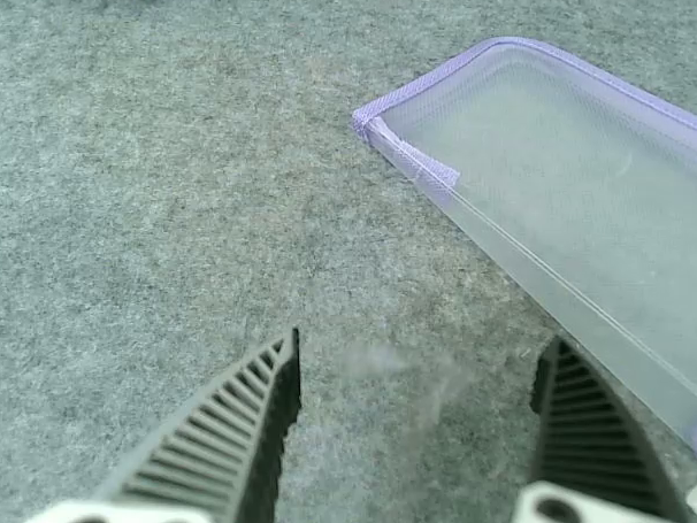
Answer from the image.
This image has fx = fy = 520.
I need the actual distance from the spot at pixel (129, 392) to the spot at pixel (312, 452), not the on-screen one. [centimeters] Leave out the unit.
8.2
Could you tell me how far apart the spot at pixel (286, 228) and the spot at pixel (144, 409) really are (centimeters)? Leave out the unit.
10.3
For the spot at pixel (644, 74) and the spot at pixel (129, 392), whose distance to the camera is larger?
spot at pixel (644, 74)
Depth to the spot at pixel (144, 409), please. [centimeters] Leave out the unit.
21.6
Can you estimate how far the spot at pixel (226, 500) is from the spot at pixel (628, 166) (centimeters)? Leave out the unit.
27.2
